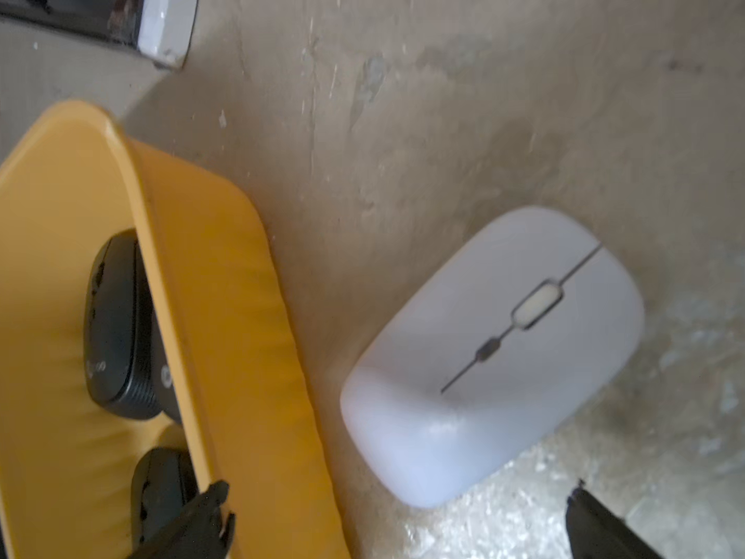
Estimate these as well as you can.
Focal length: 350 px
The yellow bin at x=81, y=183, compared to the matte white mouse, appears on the left side in the image.
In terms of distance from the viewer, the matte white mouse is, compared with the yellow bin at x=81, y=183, closer.
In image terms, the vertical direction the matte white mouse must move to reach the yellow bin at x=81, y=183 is up.
